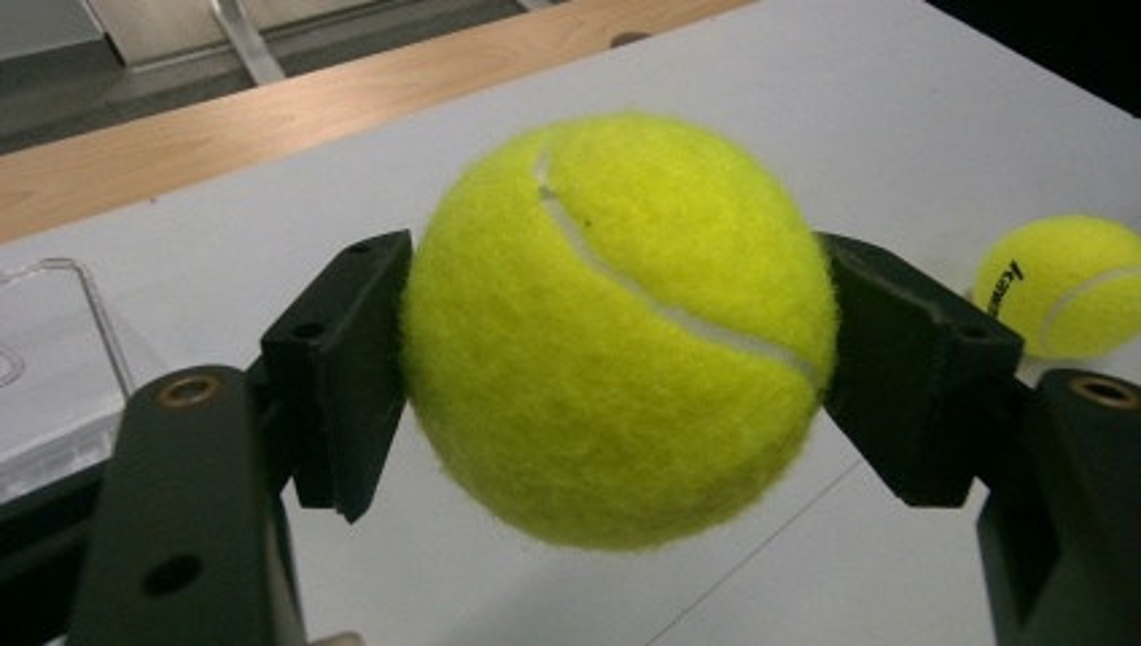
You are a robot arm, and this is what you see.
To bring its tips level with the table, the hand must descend 5.4in.
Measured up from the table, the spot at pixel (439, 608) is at 0.0in.
